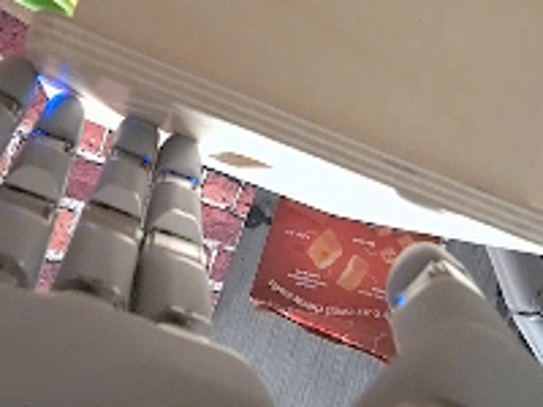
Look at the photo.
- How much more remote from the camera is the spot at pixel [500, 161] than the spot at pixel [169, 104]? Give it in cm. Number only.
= 2.9
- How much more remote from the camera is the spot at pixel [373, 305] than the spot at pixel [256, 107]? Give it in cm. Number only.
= 44.3
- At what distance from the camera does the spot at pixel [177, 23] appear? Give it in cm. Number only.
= 13.7
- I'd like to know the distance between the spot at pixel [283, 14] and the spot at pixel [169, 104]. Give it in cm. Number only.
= 3.6
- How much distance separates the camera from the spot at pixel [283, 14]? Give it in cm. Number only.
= 14.5
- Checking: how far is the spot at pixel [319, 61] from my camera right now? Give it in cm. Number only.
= 14.8
